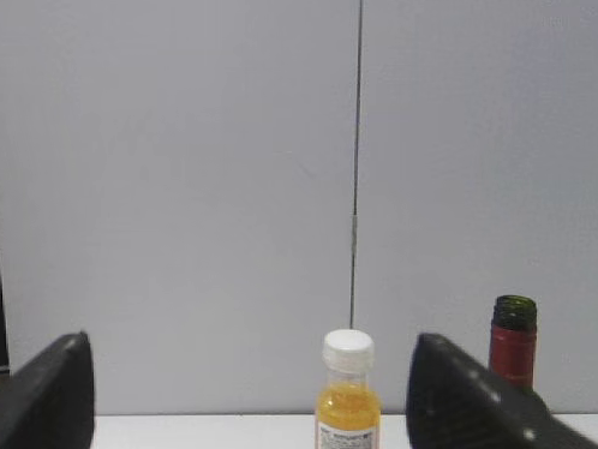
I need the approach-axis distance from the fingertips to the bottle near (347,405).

About 25.4 cm, forward only.

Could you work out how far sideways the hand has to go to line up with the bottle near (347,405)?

7.6 cm to the right or so.

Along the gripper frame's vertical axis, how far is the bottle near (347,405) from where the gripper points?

20.4 cm down in the wrist view.

